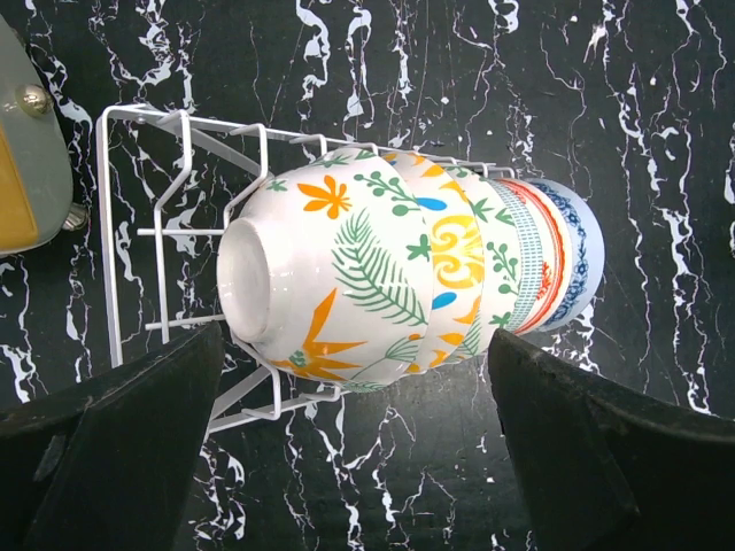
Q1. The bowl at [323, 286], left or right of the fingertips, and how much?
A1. Left 0.012m.

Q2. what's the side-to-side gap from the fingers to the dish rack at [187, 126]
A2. Left 0.070m.

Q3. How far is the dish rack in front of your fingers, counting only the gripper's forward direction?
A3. Roughly 0.087m.

